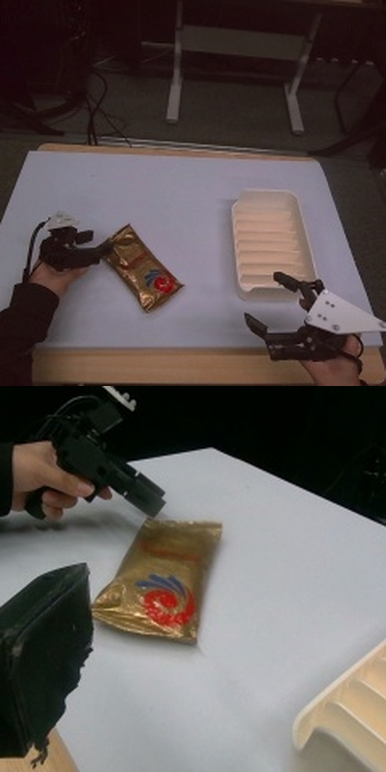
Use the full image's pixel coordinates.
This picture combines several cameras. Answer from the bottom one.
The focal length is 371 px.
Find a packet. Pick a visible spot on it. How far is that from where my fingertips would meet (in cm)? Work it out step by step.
Where the fingertips would meet: pixel (232, 589), depth: about 11.2 cm
Packet: pixel (162, 582), depth: about 34.0 cm
Ahead = object depth - fingertip depth = 34.0 - 11.2 = 22.8 cm
Right of the fingertips: about -4.6 cm
Down from the fingertips: about 0.7 cm
Total distance = sqrt(ahead^2 + right^2 + down^2) = sqrt(22.8^2 + (-4.6)^2 + 0.7^2) = 23.3 cm
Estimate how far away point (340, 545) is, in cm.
47.8
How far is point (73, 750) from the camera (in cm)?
23.1
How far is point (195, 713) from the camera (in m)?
0.261
